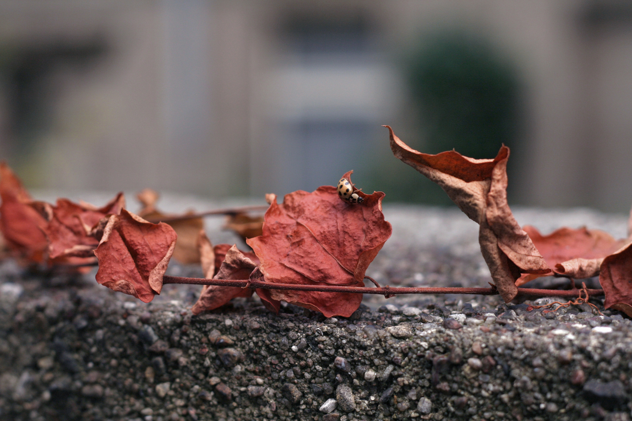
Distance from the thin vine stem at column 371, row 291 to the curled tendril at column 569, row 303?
4.2 centimeters
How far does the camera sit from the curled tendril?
12.7 centimeters
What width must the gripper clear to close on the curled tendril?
0.4 centimeters
